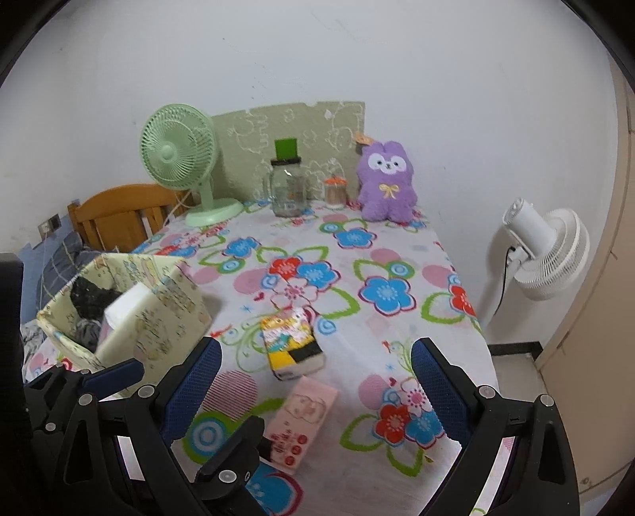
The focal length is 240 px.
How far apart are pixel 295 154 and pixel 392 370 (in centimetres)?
47.8

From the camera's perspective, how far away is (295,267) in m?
0.392

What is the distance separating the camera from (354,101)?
0.512 metres

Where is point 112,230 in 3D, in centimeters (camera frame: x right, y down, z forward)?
(-94.0, -19.3, 83.2)

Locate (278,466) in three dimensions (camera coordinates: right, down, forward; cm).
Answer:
(-3.0, 15.5, 14.8)

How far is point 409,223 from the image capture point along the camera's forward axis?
52.6 centimetres

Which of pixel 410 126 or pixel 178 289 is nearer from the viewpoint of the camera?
pixel 178 289

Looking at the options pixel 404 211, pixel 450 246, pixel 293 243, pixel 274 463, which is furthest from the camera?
pixel 450 246

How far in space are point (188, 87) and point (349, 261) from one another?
2.356 ft

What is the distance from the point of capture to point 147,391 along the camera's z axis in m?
0.064

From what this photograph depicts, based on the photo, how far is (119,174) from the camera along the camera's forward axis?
27.67 inches

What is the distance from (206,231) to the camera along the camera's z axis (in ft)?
1.786

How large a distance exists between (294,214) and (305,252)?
17.9 cm

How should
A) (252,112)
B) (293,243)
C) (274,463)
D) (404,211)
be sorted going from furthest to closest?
(252,112) → (404,211) → (293,243) → (274,463)

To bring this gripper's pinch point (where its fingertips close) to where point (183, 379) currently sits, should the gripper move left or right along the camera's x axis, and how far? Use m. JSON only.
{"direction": "left", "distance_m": 0.050}

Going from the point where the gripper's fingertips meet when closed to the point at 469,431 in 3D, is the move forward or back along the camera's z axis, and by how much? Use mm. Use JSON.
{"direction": "back", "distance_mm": 75}

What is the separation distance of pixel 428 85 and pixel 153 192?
922 millimetres

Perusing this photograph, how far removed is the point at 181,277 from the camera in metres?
0.229

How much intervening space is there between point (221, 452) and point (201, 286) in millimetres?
320

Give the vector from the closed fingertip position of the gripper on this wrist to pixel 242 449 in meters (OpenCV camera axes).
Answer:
(-0.033, 0.040, -0.047)

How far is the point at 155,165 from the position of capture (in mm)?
449

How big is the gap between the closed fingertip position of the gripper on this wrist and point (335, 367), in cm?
12.3

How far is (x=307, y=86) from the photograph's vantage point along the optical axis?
0.504 meters

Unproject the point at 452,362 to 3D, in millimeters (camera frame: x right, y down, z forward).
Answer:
(148, 98, 223)

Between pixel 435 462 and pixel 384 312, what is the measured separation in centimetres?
19.1

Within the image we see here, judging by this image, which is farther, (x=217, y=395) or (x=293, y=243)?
(x=293, y=243)

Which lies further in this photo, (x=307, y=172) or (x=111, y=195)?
(x=111, y=195)
